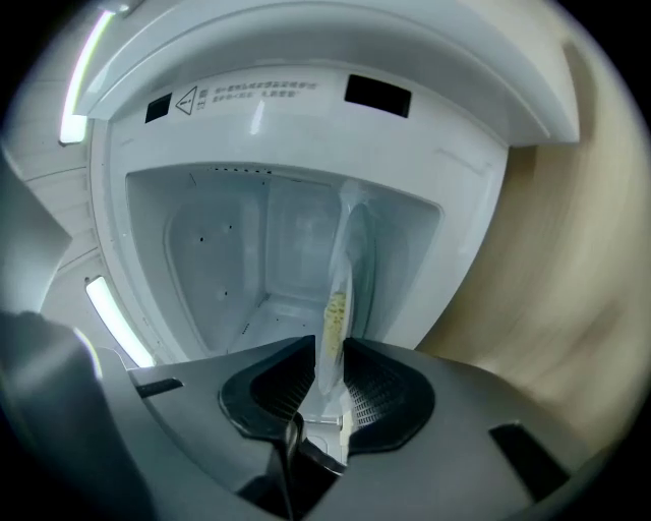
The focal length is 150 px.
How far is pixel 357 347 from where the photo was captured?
8.6cm

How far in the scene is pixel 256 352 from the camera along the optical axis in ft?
0.228

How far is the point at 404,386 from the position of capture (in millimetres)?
45

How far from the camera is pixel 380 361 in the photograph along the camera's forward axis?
0.214 feet
